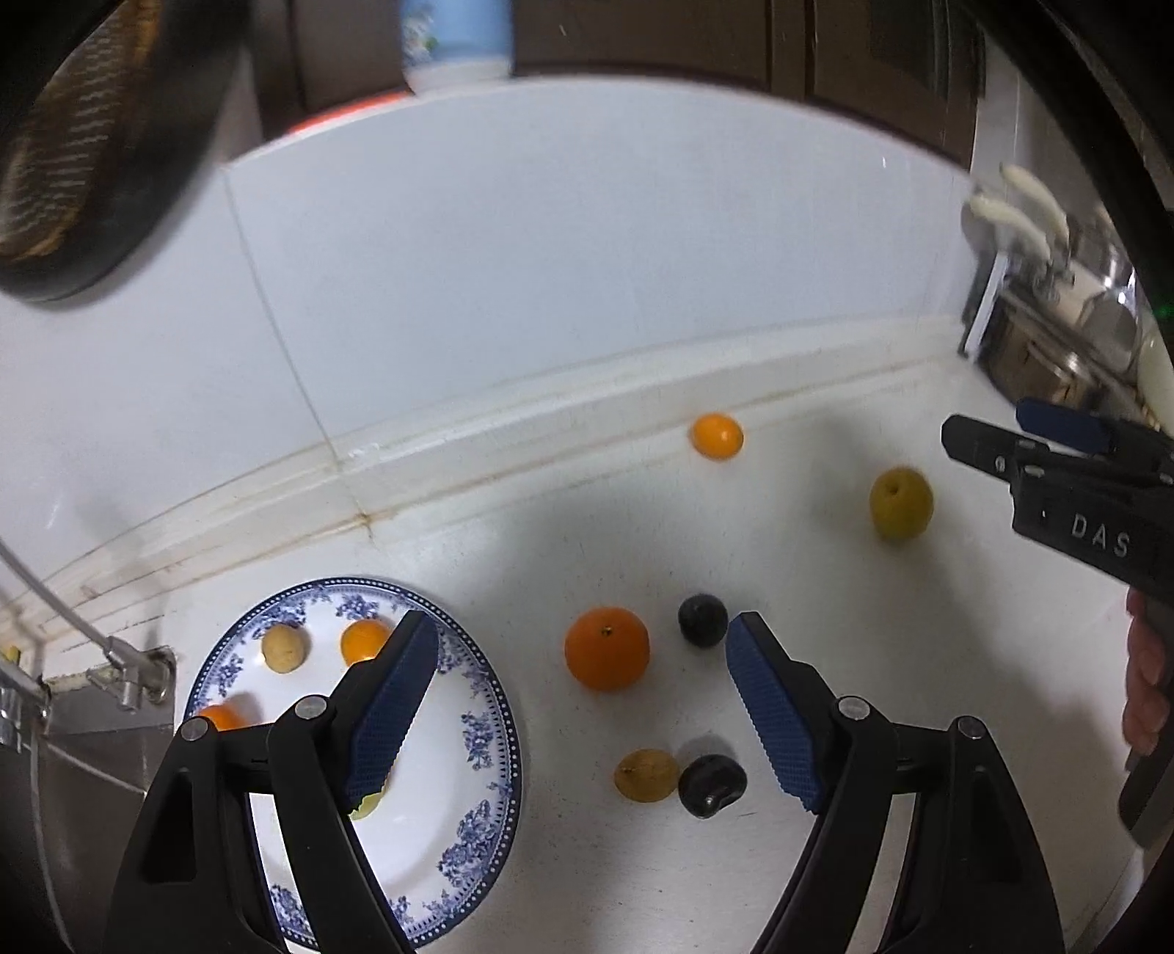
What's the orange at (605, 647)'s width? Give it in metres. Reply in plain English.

Side to side, the width of the orange at (605, 647) is about 0.039 metres.

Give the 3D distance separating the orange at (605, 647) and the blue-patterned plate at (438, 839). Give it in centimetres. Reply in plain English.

A straight line from the orange at (605, 647) to the blue-patterned plate at (438, 839) would be 12.2 centimetres long.

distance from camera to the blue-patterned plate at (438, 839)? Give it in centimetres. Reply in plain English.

Measured from the camera, the blue-patterned plate at (438, 839) is 15.3 centimetres away.

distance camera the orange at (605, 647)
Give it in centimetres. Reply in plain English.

The range from the camera to the orange at (605, 647) is 19.3 centimetres.

